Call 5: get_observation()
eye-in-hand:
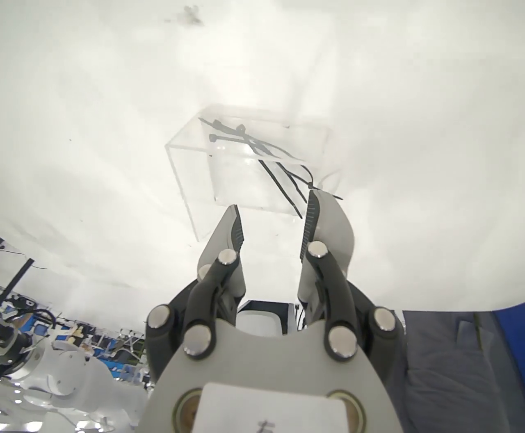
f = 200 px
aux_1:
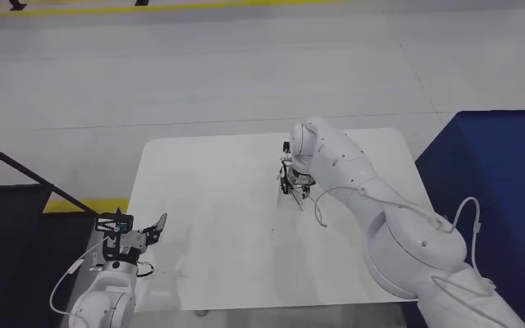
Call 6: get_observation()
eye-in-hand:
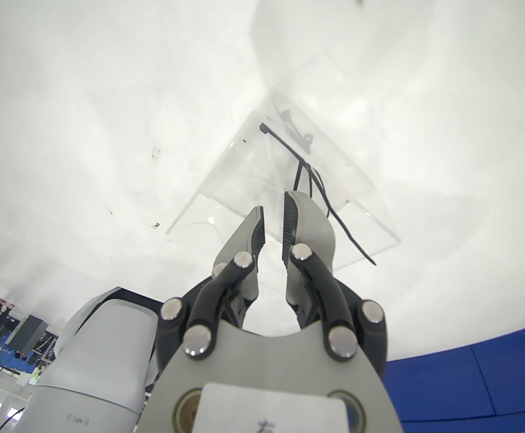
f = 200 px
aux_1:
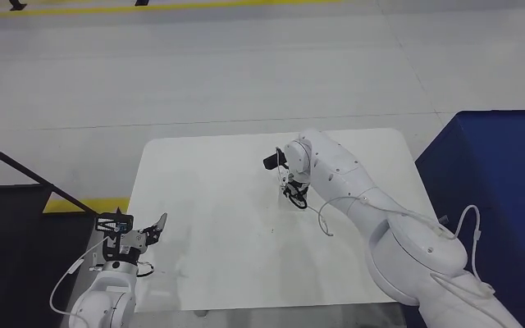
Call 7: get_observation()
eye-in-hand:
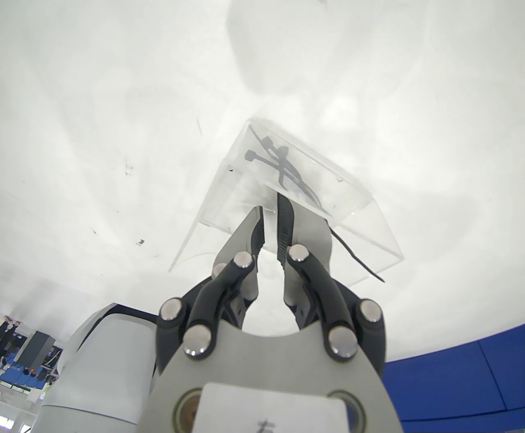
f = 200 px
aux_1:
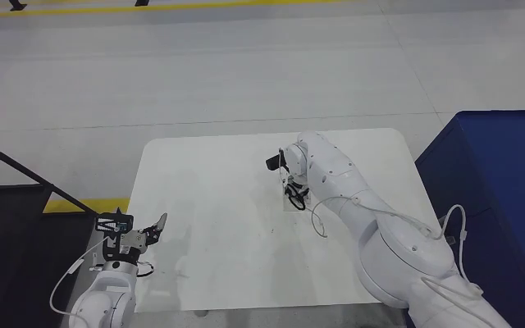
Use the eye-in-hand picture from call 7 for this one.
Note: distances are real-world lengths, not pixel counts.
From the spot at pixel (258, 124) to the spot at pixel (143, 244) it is 14.8 centimetres.
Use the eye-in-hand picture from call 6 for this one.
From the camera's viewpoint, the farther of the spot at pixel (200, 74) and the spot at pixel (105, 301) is the spot at pixel (105, 301).
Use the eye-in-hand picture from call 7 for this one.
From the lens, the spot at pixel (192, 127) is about 9.4 centimetres away.
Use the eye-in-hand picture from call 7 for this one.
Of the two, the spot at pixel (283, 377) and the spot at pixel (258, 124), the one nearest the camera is the spot at pixel (283, 377).
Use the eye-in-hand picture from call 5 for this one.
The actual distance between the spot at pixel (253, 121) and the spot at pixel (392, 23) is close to 8.1 centimetres.
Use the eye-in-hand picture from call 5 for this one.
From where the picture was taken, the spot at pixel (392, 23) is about 8.1 centimetres away.
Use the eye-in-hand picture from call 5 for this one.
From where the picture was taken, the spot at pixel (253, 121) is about 12.2 centimetres away.
